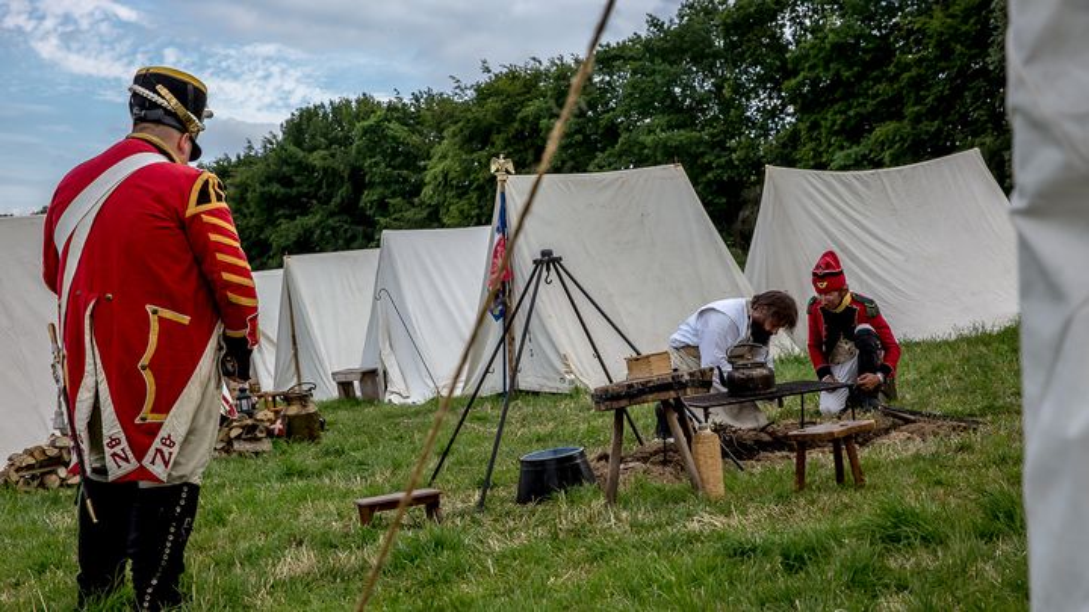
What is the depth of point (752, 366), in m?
4.68
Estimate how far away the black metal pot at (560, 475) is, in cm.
450.4
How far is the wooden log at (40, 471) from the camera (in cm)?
678.1
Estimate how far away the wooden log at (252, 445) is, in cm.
775.0
